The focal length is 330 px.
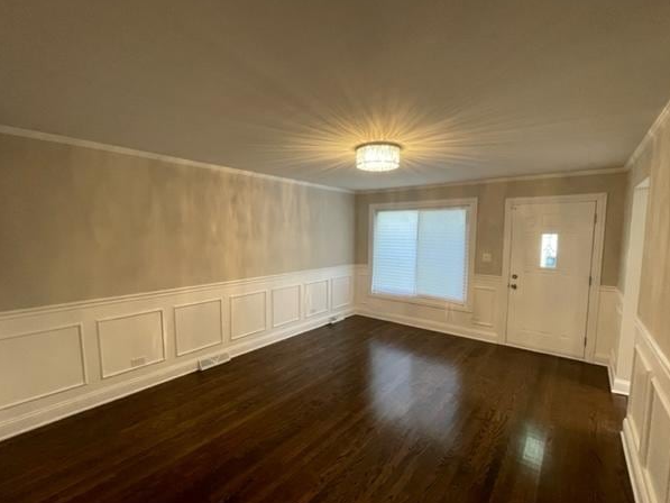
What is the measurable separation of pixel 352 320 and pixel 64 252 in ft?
13.6

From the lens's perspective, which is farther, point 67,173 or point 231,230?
point 231,230

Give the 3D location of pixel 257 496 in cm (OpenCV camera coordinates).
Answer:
(-47, 148, 195)

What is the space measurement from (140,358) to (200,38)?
119 inches

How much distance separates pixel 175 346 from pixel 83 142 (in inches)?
83.5

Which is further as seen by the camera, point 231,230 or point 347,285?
point 347,285

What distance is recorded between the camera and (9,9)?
3.92 feet

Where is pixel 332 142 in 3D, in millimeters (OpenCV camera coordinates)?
(-17, -918, 2770)

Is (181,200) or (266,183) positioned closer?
(181,200)

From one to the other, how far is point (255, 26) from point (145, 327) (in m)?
3.03

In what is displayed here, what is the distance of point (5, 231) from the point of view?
2.44 m

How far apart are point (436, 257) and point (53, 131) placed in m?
4.71

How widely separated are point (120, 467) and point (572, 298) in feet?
15.9

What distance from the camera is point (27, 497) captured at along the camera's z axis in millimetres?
1920

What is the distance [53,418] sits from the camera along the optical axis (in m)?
2.69

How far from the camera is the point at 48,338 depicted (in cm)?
267

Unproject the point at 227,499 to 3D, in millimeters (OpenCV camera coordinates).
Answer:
(-644, 1482, 1930)

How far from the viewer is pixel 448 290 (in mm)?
5056

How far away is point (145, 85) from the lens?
1794 mm

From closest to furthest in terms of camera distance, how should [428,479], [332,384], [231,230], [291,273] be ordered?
[428,479] → [332,384] → [231,230] → [291,273]

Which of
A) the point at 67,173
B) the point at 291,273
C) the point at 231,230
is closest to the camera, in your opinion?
the point at 67,173

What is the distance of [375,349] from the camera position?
4356mm

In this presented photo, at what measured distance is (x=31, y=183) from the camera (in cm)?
256
